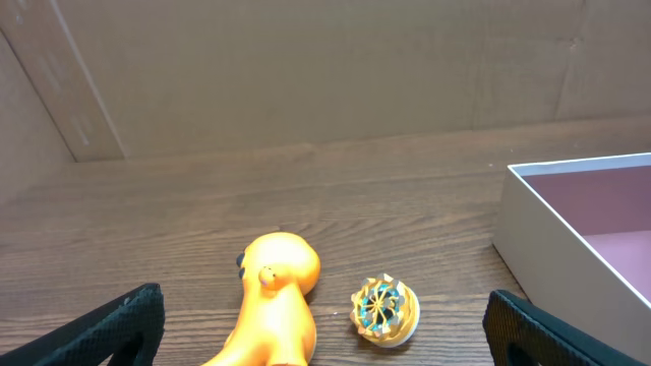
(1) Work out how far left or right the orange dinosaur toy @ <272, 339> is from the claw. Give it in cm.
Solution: It comes to 3.3 cm left.
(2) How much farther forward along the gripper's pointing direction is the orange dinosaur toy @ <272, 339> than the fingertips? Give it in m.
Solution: Approximately 0.069 m.
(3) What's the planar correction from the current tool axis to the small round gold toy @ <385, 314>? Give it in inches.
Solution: Move the gripper 1.7 in right and 4.9 in down.
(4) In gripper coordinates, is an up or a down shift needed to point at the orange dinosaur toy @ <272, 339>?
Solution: In the gripper's own frame, pointing straight at the orange dinosaur toy @ <272, 339> requires the gripper to move down.
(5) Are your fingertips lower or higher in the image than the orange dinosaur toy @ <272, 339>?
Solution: In the image, the fingertips appear higher than the orange dinosaur toy @ <272, 339>.
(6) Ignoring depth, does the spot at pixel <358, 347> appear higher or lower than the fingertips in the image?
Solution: The spot at pixel <358, 347> is lower in the image.
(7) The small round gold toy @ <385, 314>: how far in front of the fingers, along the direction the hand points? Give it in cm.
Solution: 10.7 cm in the pointing direction.
